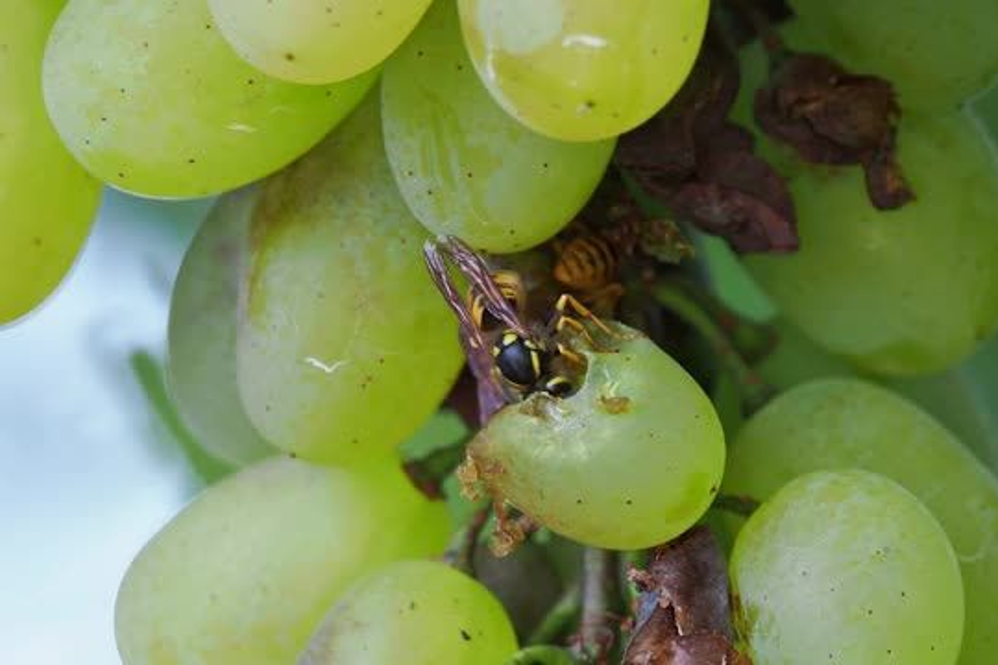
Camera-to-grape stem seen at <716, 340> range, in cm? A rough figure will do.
22 centimetres.
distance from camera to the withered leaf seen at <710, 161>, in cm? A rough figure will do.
20 centimetres.
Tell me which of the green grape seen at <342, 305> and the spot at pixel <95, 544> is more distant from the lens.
The spot at pixel <95, 544>.
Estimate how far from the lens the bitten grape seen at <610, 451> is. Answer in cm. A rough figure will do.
17 centimetres.
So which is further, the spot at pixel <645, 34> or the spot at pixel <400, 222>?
The spot at pixel <400, 222>.
